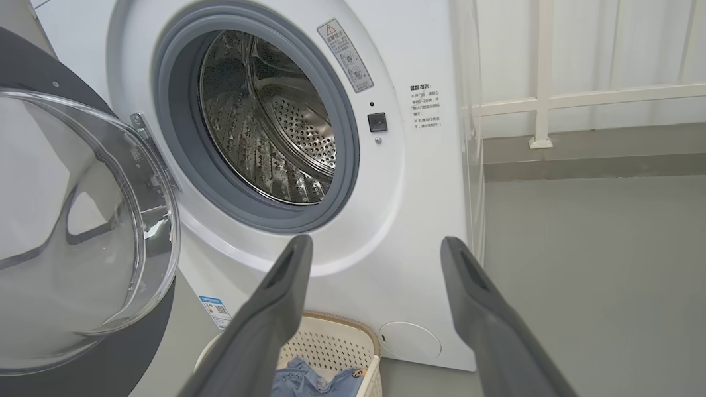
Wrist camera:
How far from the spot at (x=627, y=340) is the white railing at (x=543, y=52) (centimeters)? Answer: 79.0 cm.
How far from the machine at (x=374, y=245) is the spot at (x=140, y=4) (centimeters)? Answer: 44.0 cm.
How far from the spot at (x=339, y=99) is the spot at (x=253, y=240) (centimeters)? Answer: 31.4 cm.
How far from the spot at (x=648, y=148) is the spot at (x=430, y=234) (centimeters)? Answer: 94.6 cm.
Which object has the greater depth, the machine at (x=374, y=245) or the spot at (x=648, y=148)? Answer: The spot at (x=648, y=148).
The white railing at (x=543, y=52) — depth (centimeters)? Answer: 92.6 cm.
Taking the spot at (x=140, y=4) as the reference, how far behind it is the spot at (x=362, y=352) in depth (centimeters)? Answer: 13.5 cm.
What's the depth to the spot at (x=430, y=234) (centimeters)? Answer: 41.5 cm.
